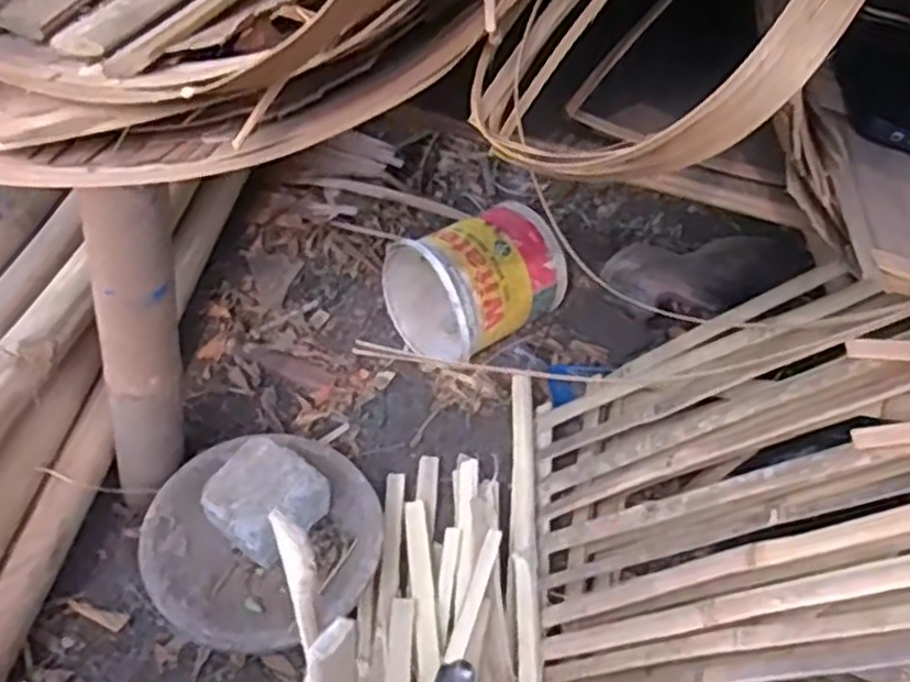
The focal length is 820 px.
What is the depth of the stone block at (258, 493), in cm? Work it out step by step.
Edges: (304, 458), (227, 539)
Real span ≈ 12.1 cm
Apparent span = √((304 − 227)² + (539 − 458)²) = 112 px
Depth = focal length × real span / apparent span = 820 × 12.1 / 112 = 88.6 cm
